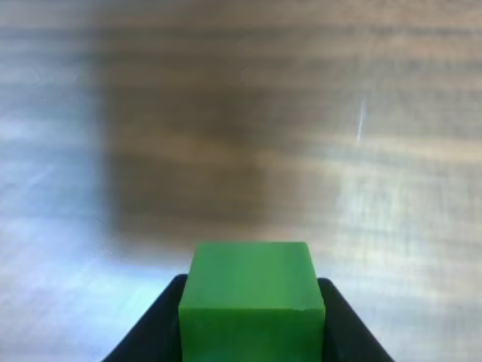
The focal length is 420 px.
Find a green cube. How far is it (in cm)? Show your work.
Position in the image: (251, 302)
Edges: (180, 319), (324, 319)
Span in the image = 324 - 180 = 144 px
Physical span ≈ 2.7 cm
Depth = focal length * physical span / span in the image = 420 * 2.7 / 144 = 7.9 cm
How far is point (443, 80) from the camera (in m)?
0.126
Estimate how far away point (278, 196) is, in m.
0.131
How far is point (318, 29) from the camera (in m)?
0.121
